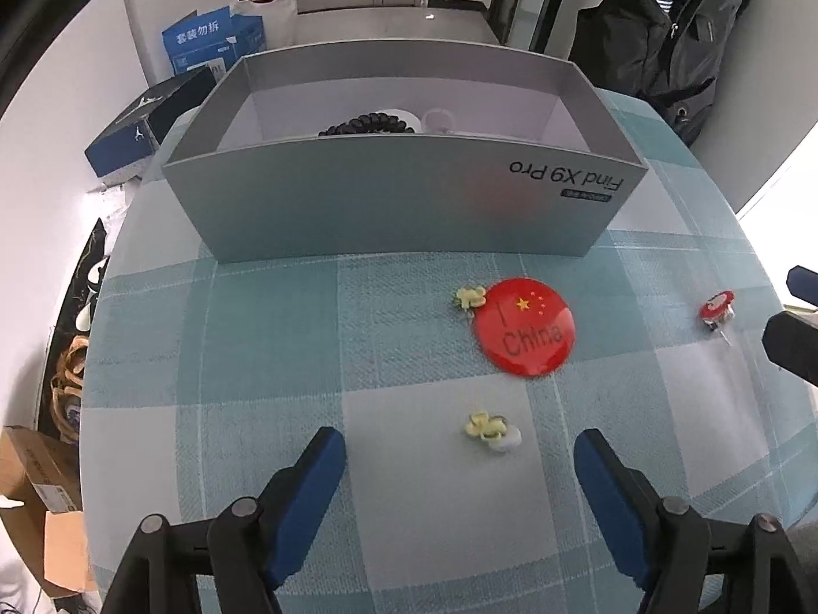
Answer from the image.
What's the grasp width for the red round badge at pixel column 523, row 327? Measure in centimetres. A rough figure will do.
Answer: It's about 4 centimetres across.
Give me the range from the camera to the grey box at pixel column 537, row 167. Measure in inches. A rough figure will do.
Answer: Depth: 4 inches.
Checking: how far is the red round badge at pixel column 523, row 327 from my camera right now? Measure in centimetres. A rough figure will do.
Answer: 14 centimetres from the camera.
